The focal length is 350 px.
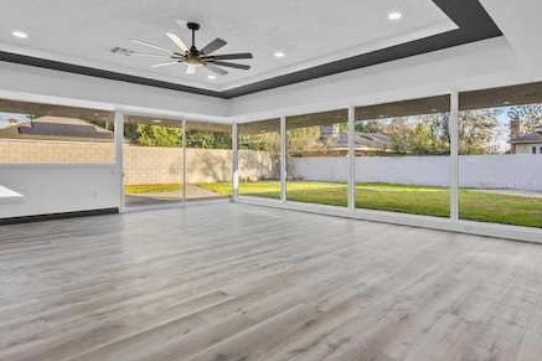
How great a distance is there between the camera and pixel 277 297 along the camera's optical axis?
2.89 meters

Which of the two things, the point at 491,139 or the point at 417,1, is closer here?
the point at 417,1

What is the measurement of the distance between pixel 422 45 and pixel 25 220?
7388 mm

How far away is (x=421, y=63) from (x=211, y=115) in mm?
5272

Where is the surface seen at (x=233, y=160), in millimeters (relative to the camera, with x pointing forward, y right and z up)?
(10039, -997, 579)

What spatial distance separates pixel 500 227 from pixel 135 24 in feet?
18.3

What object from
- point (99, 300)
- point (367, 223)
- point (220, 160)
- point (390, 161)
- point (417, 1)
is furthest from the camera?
point (220, 160)

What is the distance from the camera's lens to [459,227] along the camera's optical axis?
5167 millimetres

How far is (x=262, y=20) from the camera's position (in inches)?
164

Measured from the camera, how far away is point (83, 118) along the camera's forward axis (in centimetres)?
777

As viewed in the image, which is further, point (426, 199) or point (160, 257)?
point (426, 199)

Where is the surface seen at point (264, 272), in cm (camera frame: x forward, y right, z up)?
(354, -4, -89)

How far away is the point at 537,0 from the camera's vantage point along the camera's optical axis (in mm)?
2444

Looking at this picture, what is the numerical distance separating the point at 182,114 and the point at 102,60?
2.72m

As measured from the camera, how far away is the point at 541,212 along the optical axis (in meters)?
5.18

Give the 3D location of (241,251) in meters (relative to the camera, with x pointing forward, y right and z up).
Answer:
(4.42, -0.34, -0.85)

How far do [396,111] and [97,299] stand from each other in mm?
5787

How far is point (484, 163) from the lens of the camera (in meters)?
5.26

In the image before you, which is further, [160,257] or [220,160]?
[220,160]

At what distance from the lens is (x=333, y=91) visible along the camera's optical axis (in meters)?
6.45

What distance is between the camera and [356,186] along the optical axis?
23.8ft

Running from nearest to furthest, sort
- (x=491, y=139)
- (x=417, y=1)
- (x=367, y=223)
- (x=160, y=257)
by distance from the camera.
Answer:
(x=417, y=1), (x=160, y=257), (x=491, y=139), (x=367, y=223)

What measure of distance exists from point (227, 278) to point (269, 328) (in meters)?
1.09
